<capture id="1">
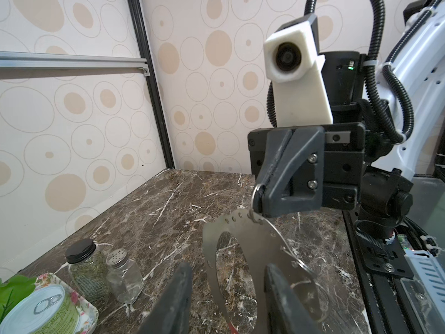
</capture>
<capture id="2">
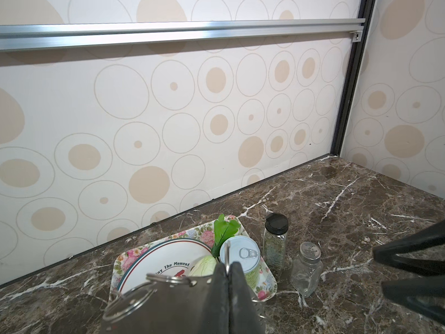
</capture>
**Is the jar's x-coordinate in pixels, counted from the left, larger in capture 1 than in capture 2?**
No

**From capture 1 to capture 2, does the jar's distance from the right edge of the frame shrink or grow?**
Shrink

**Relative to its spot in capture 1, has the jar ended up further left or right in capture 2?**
Right

